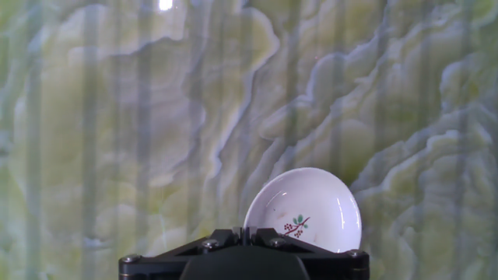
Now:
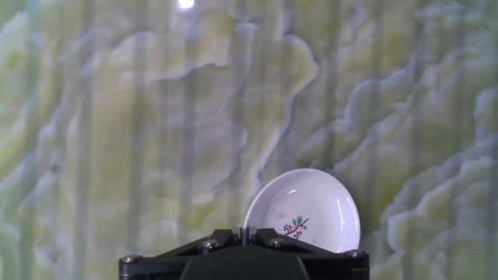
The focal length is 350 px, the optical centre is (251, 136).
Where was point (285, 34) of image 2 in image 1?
[245, 7]
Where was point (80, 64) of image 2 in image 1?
[25, 41]
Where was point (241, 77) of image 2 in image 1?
[198, 52]
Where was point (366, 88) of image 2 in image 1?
[328, 62]
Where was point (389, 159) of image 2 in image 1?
[354, 134]
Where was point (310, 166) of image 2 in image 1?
[272, 144]
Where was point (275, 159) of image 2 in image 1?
[237, 137]
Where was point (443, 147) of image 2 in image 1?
[408, 121]
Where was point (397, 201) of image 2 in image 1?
[363, 177]
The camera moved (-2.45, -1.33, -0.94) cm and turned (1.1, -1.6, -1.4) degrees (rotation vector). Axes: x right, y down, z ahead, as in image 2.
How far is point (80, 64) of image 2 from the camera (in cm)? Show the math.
Same point in image 1: (25, 41)
Lens distortion: small
With the camera's turn undone = (25, 41) rotated by (-1.1, 1.6, 1.4) degrees = (42, 45)
Parallax in x = 42 - 80 = -38 px
Pixels from centre = 42 - 251 = -209 px
Depth = (focal length * move right - pixels from centre * move ahead) / parallax = (350 * (-2.45) - (-209) * (-0.94)) / (-38) = (-857.5 - 196.46) / (-38) = -1053.96 / (-38) = 27.7 cm
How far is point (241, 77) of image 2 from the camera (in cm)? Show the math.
Same point in image 1: (198, 52)
Lens distortion: small
With the camera's turn undone = (198, 52) rotated by (-1.1, 1.6, 1.4) degrees = (210, 58)
Parallax in x = 210 - 241 = -31 px
Pixels from centre = 210 - 251 = -41 px
Depth = (focal length * move right - pixels from centre * move ahead) / parallax = (350 * (-2.45) - (-41) * (-0.94)) / (-31) = (-857.5 - 38.54) / (-31) = -896.04 / (-31) = 28.9 cm
